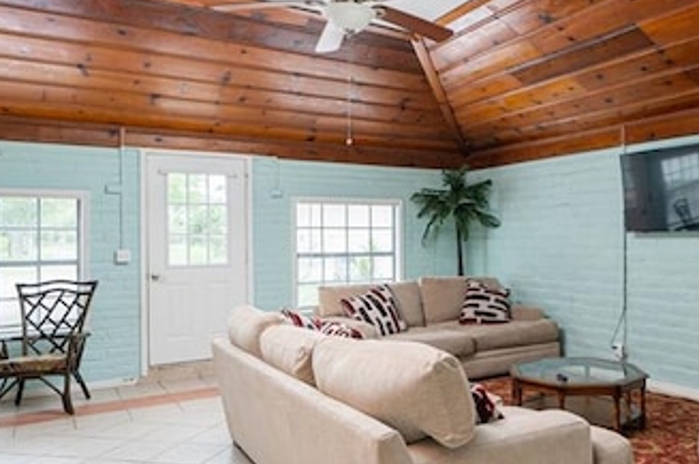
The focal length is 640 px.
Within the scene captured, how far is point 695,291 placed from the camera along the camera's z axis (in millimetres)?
4794

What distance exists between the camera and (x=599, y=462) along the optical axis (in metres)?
2.50

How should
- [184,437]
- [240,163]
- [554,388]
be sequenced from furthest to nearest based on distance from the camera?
[240,163] > [184,437] > [554,388]

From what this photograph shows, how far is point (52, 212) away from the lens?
6167mm

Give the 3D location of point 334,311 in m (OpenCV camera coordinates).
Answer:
(-0.10, 0.72, 6.00)

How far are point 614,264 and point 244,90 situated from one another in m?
3.71

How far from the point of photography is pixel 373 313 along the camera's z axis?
19.4ft

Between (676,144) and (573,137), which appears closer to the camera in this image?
(676,144)

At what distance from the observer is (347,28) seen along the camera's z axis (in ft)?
10.9

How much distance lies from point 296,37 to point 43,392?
3.68m

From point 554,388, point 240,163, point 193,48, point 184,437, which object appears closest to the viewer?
point 554,388

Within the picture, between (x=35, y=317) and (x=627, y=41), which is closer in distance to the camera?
(x=627, y=41)

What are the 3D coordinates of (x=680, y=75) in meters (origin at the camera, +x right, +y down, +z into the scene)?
(2.49, -1.18, 4.47)

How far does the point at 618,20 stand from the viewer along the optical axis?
13.9 feet

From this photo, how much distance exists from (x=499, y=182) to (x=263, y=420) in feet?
15.1

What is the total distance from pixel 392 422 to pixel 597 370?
95.8 inches

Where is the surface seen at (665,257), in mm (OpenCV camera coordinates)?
(2675, 218, 5051)

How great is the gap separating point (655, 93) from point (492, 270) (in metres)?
3.06

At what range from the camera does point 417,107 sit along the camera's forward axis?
675 centimetres

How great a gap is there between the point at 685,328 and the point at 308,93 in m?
3.98

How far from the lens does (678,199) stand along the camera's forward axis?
15.8ft

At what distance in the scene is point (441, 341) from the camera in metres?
5.54

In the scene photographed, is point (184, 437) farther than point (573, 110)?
No
